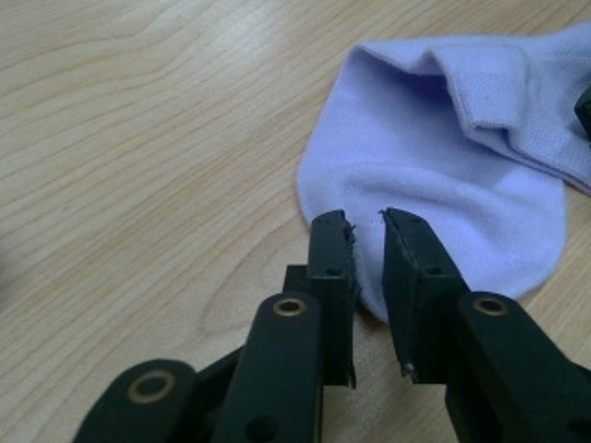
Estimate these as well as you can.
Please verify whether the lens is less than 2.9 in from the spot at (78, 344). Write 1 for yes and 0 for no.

0

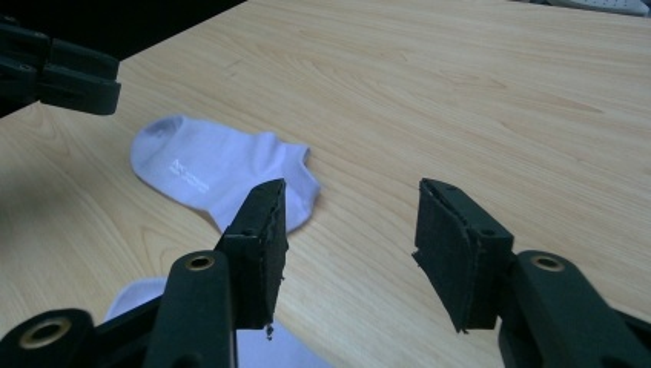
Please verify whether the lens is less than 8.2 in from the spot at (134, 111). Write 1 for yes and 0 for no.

0

